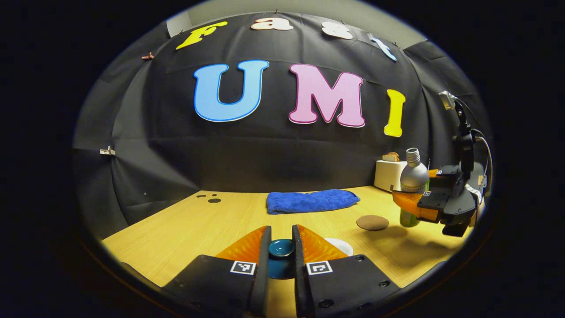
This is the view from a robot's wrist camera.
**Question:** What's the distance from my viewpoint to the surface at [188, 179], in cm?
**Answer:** 57.5 cm.

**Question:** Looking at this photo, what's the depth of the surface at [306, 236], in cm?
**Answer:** 10.1 cm.

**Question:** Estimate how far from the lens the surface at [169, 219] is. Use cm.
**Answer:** 28.9 cm.

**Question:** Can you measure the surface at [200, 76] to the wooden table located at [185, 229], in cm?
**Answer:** 67.1 cm.

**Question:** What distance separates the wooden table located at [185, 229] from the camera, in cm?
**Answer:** 26.1 cm.

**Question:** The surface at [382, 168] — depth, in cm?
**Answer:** 59.9 cm.

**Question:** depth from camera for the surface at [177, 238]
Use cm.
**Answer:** 21.1 cm.

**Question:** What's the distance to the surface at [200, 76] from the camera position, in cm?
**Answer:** 44.4 cm.

